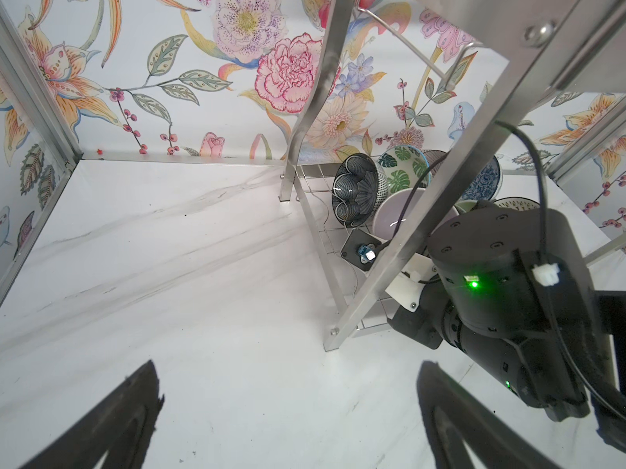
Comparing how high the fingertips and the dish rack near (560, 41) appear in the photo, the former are lower.
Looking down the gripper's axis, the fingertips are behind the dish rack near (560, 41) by 5.6 cm.
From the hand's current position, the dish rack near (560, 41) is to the right.
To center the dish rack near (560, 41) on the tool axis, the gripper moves 10.4 cm right and 10.2 cm up.
